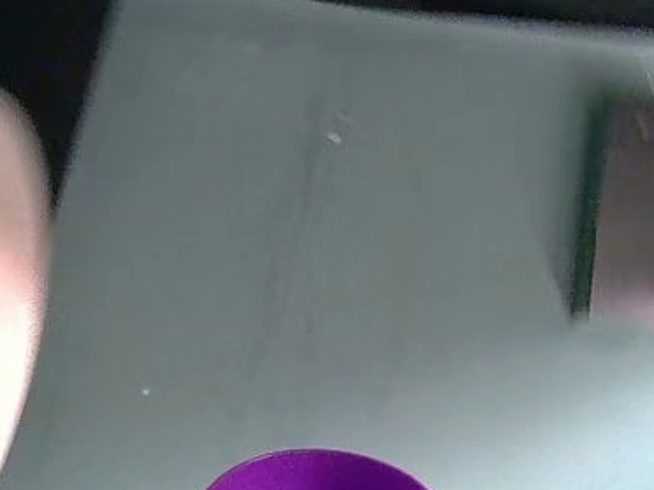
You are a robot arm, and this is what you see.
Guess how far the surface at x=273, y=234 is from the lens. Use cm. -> Looks like 76.3 cm.
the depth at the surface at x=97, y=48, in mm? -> Maybe 451 mm.
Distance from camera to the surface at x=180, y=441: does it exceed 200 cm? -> No
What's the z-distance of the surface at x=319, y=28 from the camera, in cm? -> It's roughly 84.1 cm from the lens.
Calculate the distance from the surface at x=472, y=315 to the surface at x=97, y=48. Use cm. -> Roughly 48.7 cm.
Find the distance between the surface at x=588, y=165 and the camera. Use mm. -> Around 833 mm.
